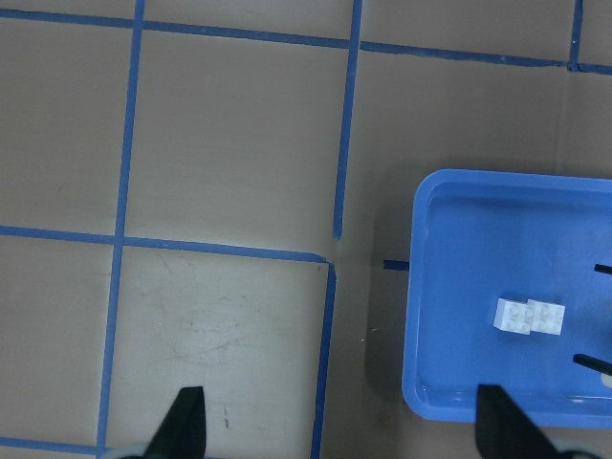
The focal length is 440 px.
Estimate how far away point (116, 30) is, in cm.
49.4
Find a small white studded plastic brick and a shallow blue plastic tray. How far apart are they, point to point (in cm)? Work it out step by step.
Small white studded plastic brick: at (513, 315), depth: about 47.9 cm
Shallow blue plastic tray: at (498, 234), depth: about 49.6 cm
Offset in the image plane: about 8.7 cm
Depth offset = 49.6 - 47.9 = 1.7 cm
Distance = sqrt(offset in the image plane^2 + depth offset^2) = sqrt(8.7^2 + 1.7^2) = 8.9 cm
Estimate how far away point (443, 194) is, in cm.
49.1
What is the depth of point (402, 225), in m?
0.50
